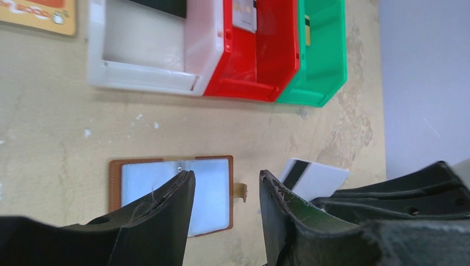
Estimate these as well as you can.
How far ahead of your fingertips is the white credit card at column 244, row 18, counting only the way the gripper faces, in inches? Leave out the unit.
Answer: 11
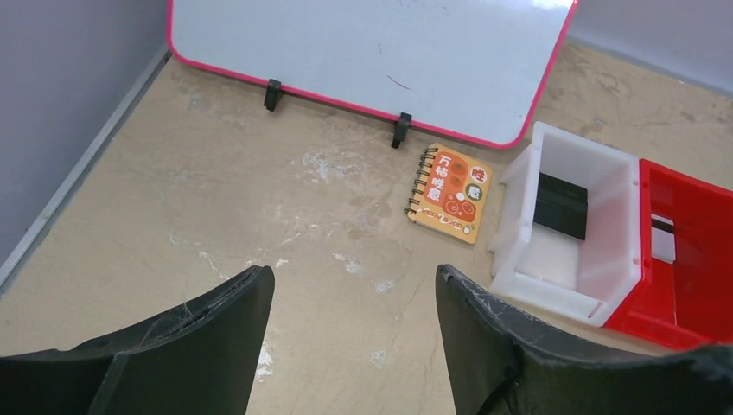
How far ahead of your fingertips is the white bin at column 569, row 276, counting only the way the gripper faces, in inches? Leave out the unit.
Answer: 6
